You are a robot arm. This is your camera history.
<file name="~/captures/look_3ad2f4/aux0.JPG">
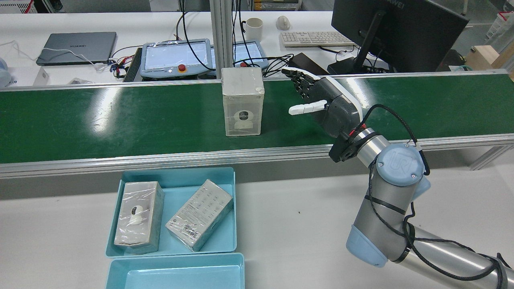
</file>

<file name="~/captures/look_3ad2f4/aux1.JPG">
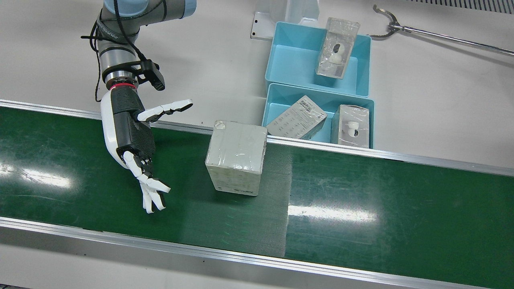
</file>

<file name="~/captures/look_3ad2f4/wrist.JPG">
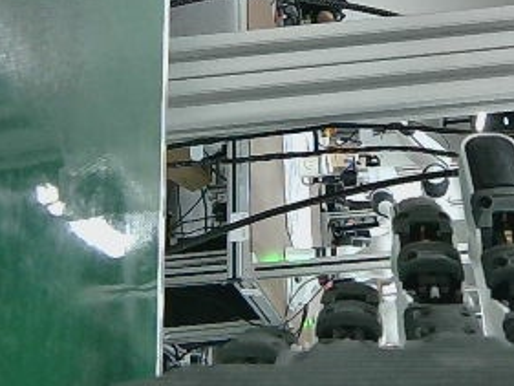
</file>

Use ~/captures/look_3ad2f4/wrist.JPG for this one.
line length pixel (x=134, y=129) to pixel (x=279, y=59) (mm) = 186
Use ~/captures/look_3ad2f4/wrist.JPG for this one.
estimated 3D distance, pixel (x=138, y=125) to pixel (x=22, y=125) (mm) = 117
